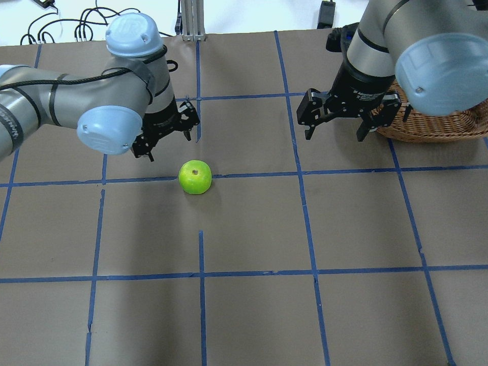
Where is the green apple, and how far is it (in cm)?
(195, 177), 81.2 cm
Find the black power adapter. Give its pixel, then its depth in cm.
(326, 15), 115.5 cm
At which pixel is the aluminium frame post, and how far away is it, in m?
(193, 27), 1.026 m
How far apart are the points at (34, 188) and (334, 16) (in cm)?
106.2
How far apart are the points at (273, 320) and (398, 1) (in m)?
0.60
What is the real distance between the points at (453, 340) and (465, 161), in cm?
42.4
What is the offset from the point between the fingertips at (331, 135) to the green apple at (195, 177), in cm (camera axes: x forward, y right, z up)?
17.2, -24.4, -7.1
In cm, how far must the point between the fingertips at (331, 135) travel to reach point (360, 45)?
21.1
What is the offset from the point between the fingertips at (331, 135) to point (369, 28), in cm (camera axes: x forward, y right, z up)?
-21.0, -3.7, 10.2
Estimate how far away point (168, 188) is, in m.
0.87
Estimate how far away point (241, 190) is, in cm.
86.4
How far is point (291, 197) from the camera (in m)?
0.85
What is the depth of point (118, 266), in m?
0.80
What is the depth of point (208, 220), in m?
0.83
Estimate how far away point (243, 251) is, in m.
0.80
